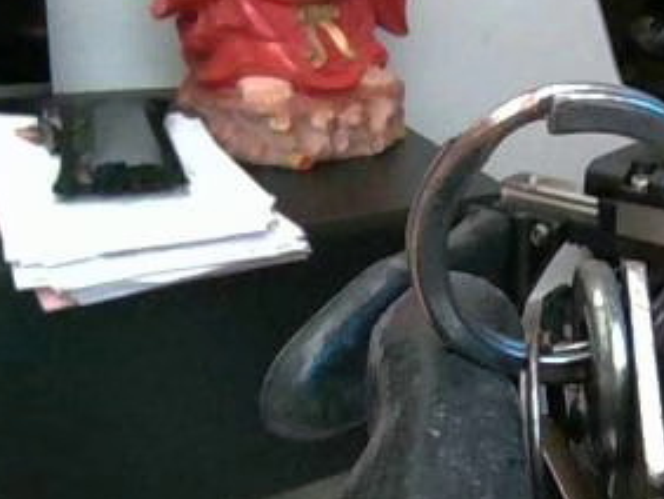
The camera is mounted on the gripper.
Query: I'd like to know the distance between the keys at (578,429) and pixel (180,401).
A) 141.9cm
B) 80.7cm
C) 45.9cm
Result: B) 80.7cm
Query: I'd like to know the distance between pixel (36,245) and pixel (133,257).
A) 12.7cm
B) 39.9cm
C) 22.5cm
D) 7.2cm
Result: D) 7.2cm
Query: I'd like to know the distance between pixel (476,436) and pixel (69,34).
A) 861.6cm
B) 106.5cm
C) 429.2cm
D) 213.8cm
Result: B) 106.5cm
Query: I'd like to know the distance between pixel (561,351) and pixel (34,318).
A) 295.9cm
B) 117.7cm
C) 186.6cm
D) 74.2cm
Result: D) 74.2cm
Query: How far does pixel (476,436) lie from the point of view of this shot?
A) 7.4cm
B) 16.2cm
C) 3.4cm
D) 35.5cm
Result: A) 7.4cm
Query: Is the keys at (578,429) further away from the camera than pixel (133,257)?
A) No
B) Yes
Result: A) No
